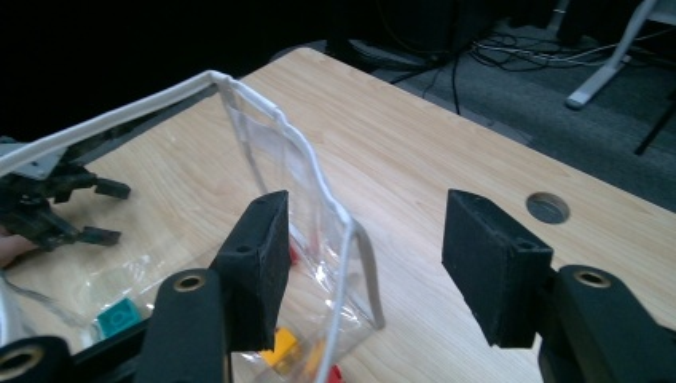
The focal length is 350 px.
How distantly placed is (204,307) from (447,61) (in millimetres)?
1936

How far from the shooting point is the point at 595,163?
129.1cm

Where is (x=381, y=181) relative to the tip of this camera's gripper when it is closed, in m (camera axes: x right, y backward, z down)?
(0.051, -0.355, -0.021)

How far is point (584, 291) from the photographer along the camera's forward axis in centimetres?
6.2

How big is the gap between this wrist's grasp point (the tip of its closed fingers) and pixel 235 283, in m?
0.052

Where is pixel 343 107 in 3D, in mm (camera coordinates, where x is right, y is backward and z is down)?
(10, -577, -139)

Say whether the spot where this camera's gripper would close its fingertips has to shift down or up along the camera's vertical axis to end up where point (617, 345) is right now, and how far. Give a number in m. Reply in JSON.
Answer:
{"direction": "down", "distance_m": 0.016}

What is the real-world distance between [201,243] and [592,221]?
1.535 ft

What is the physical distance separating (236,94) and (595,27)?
7.073 ft

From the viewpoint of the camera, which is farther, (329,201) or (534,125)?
(534,125)

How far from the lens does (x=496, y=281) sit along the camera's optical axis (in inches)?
2.95

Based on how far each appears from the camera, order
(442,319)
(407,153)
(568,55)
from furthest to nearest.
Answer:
1. (568,55)
2. (407,153)
3. (442,319)

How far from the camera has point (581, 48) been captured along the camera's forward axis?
1769 millimetres

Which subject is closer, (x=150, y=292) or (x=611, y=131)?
(x=150, y=292)

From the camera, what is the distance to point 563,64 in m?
1.709

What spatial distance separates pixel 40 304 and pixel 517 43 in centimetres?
216.2

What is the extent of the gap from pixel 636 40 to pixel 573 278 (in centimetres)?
229.8

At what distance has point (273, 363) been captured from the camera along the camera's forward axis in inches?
11.89

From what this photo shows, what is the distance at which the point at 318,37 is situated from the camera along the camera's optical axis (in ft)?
5.946

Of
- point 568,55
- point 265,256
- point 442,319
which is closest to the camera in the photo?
point 265,256

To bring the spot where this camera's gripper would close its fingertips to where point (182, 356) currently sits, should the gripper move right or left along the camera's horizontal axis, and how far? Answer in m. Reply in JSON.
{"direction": "left", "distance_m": 0.031}

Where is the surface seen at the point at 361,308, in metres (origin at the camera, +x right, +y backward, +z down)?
(0.024, -0.355, 0.120)

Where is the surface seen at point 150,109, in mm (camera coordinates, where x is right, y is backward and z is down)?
(-143, -263, -63)

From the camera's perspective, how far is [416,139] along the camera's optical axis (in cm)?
51.3

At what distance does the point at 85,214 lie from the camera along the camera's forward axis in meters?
0.470

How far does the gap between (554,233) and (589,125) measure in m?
1.339

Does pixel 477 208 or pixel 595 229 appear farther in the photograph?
pixel 595 229
